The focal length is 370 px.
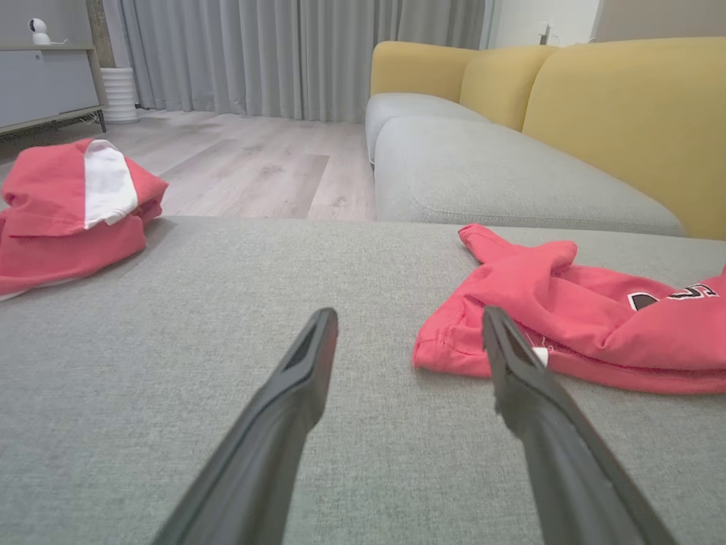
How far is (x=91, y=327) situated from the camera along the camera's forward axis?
0.837 ft

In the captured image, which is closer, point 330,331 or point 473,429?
point 330,331

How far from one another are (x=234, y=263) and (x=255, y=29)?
11.979 feet

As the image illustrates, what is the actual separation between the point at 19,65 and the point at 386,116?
1.791m

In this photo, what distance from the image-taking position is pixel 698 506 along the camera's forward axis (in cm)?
14.6

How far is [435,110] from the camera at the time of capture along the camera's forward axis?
5.495 feet

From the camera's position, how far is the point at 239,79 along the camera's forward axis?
11.334 feet

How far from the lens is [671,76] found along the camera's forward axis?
0.750 m

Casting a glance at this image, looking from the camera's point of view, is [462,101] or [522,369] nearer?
[522,369]

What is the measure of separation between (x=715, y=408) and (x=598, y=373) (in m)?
0.075

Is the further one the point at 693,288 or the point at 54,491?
the point at 693,288

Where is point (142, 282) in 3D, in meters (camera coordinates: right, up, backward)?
(-0.168, -0.008, -0.303)

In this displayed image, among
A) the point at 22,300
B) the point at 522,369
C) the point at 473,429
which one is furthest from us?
the point at 22,300

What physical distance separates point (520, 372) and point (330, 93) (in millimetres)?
3798

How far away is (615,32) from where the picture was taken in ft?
4.562

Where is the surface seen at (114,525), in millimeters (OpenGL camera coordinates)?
(-100, -102, -152)

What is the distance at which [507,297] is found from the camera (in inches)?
8.84

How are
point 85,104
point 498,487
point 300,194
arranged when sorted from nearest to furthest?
point 498,487 < point 300,194 < point 85,104

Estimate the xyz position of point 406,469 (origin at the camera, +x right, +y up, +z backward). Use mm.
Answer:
(20, -93, -167)

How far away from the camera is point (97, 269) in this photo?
1.034 feet

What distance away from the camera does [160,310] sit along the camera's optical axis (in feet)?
0.882

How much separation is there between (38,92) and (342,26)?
7.336ft

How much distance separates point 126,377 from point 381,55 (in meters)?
2.829
